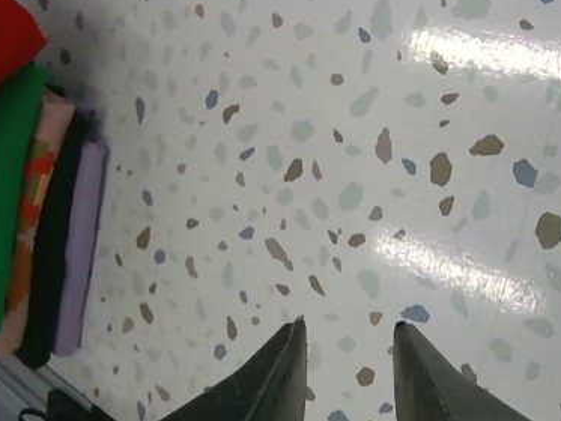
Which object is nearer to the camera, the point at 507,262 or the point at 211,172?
the point at 507,262

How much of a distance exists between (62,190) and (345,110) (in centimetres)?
28.8

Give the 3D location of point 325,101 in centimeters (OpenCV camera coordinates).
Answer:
(3.0, -7.0, 38.8)

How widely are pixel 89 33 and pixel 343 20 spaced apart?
0.918 ft

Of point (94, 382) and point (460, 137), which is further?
point (94, 382)

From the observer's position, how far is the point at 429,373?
0.333 ft

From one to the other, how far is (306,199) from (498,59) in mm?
155

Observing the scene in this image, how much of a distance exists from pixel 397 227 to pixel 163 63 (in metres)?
0.247

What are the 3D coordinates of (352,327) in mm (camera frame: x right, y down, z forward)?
(48, 77, 385)

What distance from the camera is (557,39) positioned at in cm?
28.7

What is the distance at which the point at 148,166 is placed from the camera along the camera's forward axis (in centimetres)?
51.8

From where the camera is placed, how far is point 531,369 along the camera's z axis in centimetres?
30.4

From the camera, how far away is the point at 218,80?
1.484 feet

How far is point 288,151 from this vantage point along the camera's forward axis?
0.412 m

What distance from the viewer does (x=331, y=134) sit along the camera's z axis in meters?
0.386

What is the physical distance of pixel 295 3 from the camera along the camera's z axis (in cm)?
39.9

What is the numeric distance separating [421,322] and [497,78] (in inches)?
5.77

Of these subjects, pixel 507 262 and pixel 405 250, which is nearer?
pixel 507 262

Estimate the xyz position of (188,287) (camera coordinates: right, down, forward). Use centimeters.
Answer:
(-7.4, 6.4, 49.5)

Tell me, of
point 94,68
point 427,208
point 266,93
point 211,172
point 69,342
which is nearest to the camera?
point 427,208

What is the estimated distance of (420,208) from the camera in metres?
0.345

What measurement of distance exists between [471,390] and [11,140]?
0.486m

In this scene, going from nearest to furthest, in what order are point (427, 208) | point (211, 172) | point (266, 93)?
1. point (427, 208)
2. point (266, 93)
3. point (211, 172)
